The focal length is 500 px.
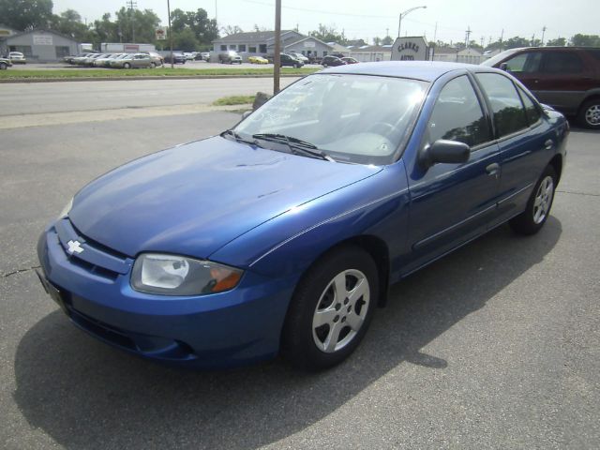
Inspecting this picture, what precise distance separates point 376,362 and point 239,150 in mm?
1608

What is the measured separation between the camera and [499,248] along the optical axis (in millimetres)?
4441

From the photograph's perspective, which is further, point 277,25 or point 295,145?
point 277,25

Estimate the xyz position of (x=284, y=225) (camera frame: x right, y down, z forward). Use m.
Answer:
(-0.07, 0.00, 2.32)

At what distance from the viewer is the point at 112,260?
2.29 metres

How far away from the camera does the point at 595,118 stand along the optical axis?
1132 centimetres

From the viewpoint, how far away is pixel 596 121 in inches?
446

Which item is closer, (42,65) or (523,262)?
(523,262)

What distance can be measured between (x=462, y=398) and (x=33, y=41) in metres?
82.9

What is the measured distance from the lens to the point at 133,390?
251cm

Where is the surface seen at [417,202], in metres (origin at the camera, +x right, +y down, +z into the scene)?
(0.70, -0.13, 2.96)

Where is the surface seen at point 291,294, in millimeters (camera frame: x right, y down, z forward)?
(-42, 330, 2344)

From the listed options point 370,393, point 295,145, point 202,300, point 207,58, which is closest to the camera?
point 202,300

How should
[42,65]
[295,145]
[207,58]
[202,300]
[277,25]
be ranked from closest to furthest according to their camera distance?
[202,300] → [295,145] → [277,25] → [42,65] → [207,58]

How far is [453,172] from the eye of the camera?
3.23 meters

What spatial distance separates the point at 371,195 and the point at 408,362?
963 mm

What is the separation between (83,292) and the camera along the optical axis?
2262 millimetres

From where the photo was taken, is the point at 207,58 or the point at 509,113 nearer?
the point at 509,113

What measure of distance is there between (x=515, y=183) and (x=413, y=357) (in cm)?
194

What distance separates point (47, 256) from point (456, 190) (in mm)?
2473

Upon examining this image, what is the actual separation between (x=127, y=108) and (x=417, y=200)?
12.9 m

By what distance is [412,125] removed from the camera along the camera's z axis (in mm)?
3090

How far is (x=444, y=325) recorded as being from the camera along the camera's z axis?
125 inches
